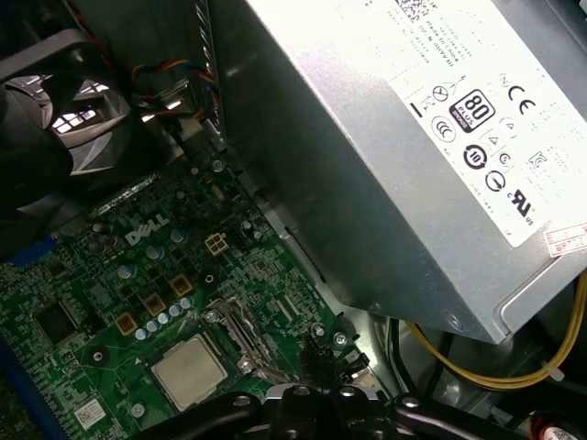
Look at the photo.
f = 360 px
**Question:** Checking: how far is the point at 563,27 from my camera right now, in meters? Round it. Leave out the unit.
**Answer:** 0.11

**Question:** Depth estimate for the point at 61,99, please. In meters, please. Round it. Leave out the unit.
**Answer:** 0.11

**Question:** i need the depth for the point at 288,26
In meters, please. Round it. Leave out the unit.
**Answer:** 0.10

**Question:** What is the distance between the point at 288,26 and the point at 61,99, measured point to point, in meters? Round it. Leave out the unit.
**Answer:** 0.07

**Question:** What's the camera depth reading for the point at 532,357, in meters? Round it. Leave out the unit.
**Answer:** 0.25

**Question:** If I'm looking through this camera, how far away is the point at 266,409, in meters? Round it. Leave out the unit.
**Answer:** 0.10

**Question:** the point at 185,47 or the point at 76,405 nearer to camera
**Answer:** point at 185,47

